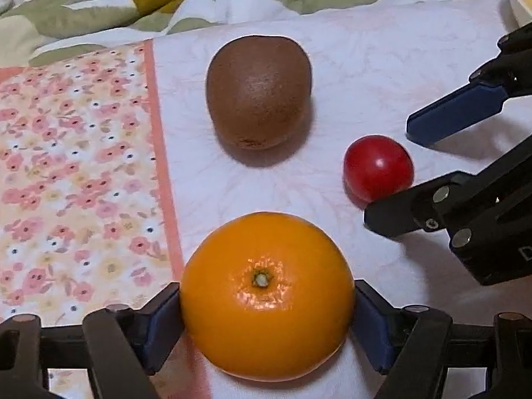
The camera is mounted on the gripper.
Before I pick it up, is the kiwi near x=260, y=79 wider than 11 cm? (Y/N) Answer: N.
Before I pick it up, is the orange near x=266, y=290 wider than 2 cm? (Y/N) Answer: Y.
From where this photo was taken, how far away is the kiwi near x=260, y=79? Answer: 19.2 cm.
